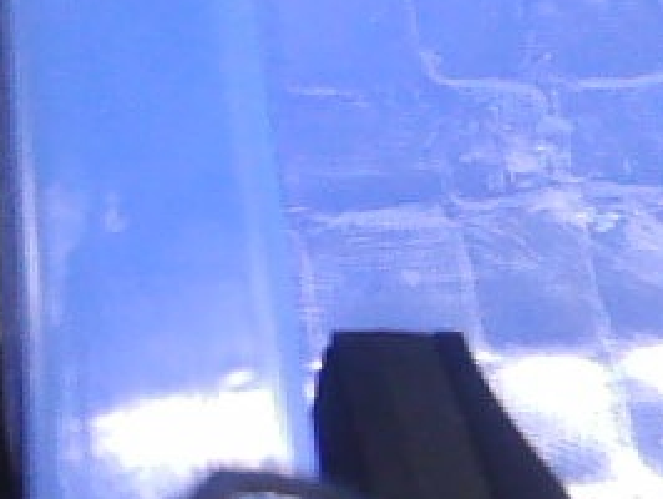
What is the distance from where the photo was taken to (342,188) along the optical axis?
29.4cm

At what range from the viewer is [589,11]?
31.2cm

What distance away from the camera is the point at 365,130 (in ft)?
0.98

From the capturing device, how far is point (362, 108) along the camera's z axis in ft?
0.98

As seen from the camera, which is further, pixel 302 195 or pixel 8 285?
pixel 302 195

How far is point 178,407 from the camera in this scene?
0.09 metres

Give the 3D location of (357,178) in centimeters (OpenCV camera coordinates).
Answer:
(0.6, -1.7, 29.5)

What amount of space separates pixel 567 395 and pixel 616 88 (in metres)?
0.07

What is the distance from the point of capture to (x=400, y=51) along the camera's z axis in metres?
0.30

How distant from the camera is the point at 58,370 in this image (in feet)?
0.30

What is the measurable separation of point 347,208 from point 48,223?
19.9 cm

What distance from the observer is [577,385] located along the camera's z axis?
11.52 inches

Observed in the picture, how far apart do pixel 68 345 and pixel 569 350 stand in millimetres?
214

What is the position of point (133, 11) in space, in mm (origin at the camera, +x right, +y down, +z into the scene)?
(-17, -20, 104)

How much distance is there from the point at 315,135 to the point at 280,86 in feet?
0.05

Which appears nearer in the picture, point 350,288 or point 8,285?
point 8,285

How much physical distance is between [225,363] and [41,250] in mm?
16

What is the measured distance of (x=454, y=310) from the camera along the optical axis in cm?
27.2

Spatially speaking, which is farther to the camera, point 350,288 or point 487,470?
point 350,288

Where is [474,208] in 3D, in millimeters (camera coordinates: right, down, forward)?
(33, -10, 297)
